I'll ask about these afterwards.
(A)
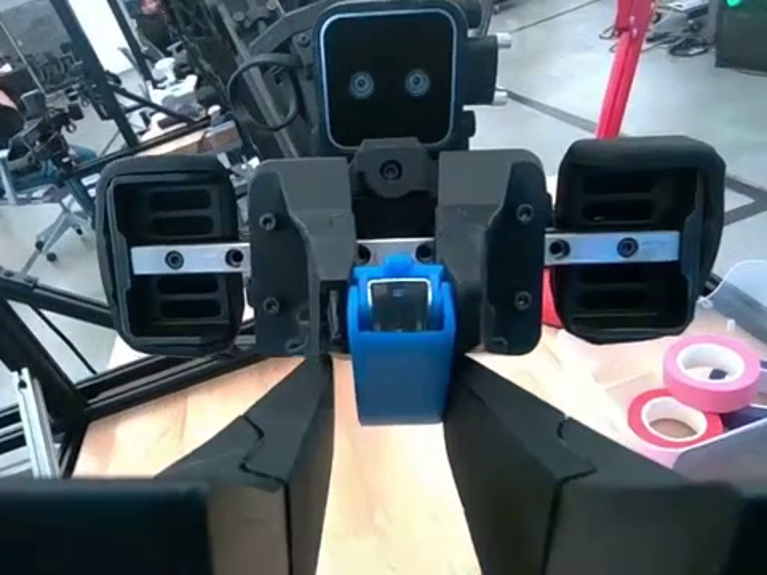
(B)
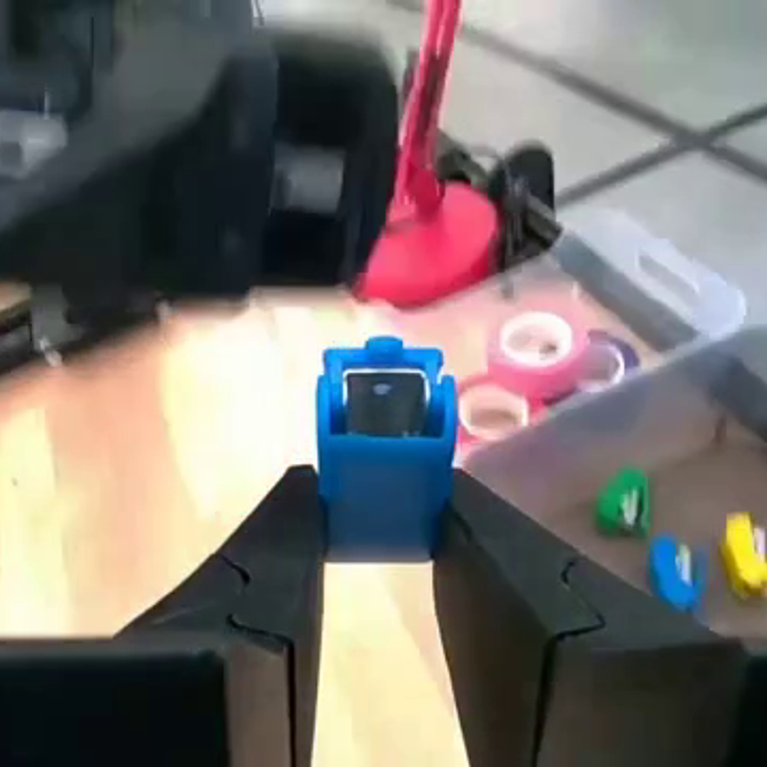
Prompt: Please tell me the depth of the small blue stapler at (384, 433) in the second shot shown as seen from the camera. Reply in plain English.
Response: Looking through the camera, the small blue stapler at (384, 433) in the second shot shown is about 9 centimetres away.

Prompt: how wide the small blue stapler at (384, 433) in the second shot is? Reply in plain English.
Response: A gripper closing on the small blue stapler at (384, 433) in the second shot needs an opening of about 2 centimetres.

